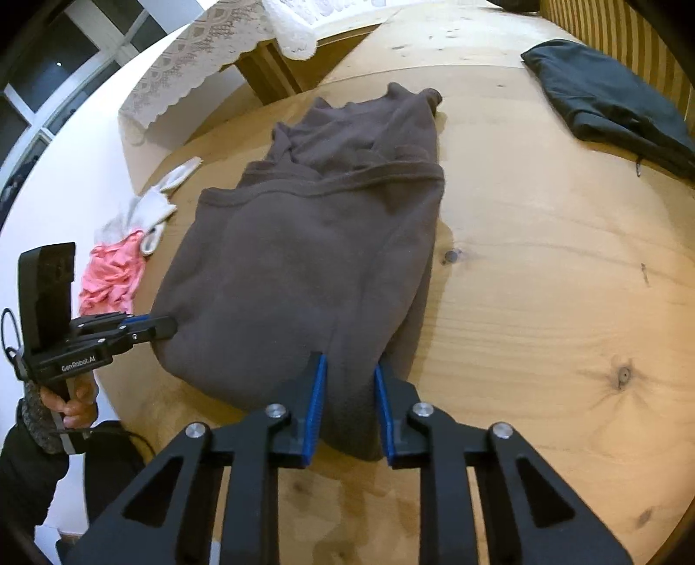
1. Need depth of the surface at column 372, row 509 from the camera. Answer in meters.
0.138m
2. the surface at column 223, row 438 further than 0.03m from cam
Yes
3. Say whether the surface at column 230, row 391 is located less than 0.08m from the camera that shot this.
No
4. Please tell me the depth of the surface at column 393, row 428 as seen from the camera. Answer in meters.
0.078m
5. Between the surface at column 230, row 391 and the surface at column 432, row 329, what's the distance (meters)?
0.145m
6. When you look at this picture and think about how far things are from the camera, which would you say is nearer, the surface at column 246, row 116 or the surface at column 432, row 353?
The surface at column 432, row 353
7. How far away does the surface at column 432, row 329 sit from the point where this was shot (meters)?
0.180m
